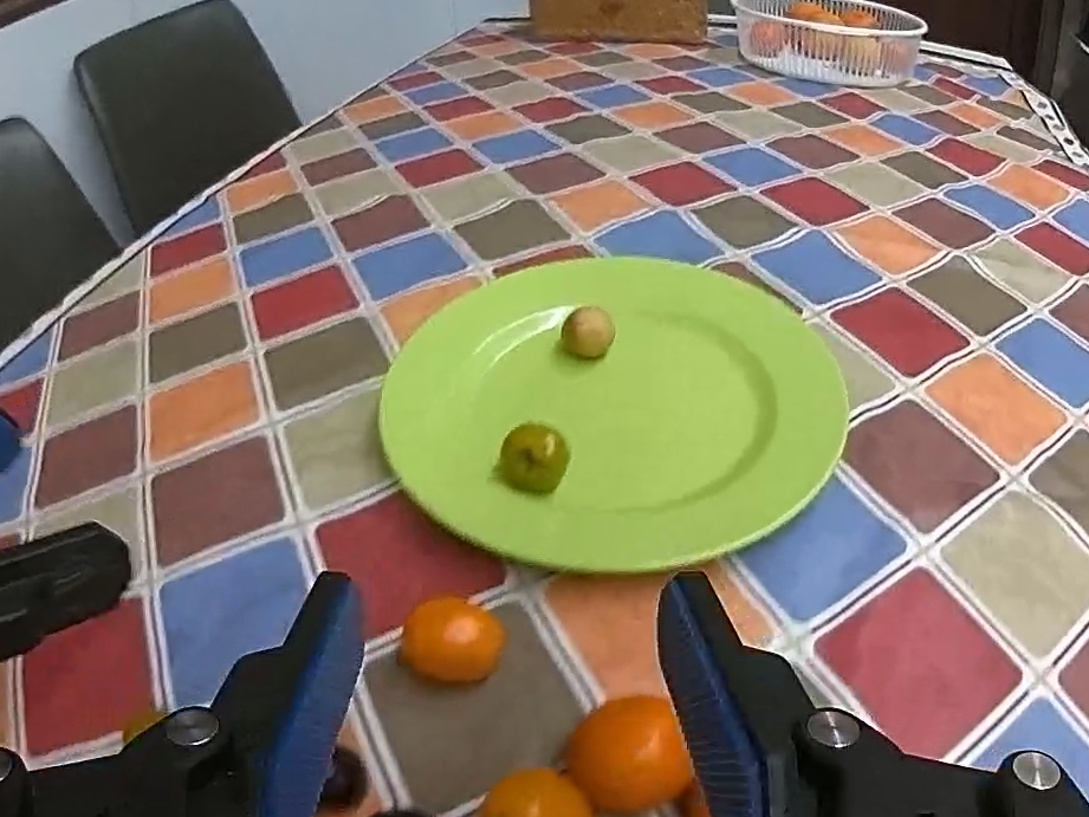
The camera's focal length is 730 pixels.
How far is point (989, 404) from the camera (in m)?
0.325
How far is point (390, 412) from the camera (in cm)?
33.7
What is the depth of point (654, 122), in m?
0.662
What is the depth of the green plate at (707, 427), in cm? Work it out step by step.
Real size ≈ 21.5 cm
Edges: (380, 415), (847, 415)
Size in the image = 847 - 380 = 467 px
Distance from the camera = focal length × real size / size in the image = 730 × 21.5 / 467 = 33.6 cm
